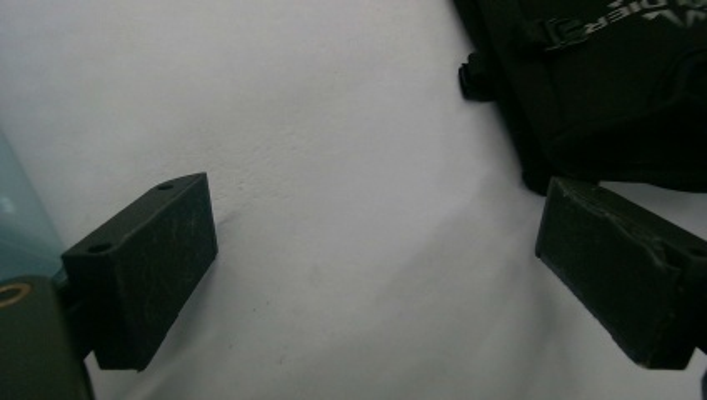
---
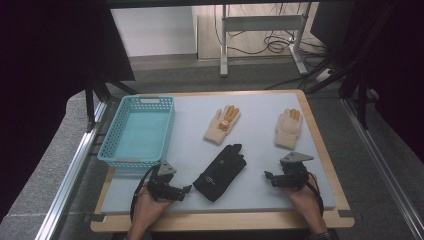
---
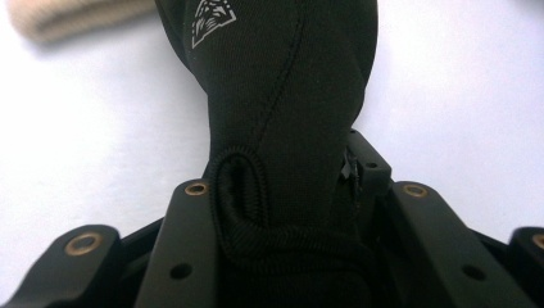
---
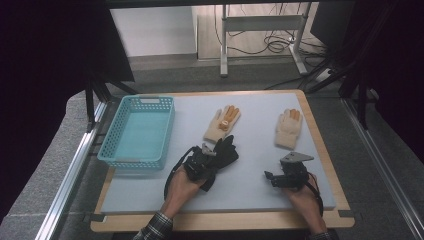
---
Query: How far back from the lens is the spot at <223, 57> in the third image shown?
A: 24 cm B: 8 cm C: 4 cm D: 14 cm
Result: B
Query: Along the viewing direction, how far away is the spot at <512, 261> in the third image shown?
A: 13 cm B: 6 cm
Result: B
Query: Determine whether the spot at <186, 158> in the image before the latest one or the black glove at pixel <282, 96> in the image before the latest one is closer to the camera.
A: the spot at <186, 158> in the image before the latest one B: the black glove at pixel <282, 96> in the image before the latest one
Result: B
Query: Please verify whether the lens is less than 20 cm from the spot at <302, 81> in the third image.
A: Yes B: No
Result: A
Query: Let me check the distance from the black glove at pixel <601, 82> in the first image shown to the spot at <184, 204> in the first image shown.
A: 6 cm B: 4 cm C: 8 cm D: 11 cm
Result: D
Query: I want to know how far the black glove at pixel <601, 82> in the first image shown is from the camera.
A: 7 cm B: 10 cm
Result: B
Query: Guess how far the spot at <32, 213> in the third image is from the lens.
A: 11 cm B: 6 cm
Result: A
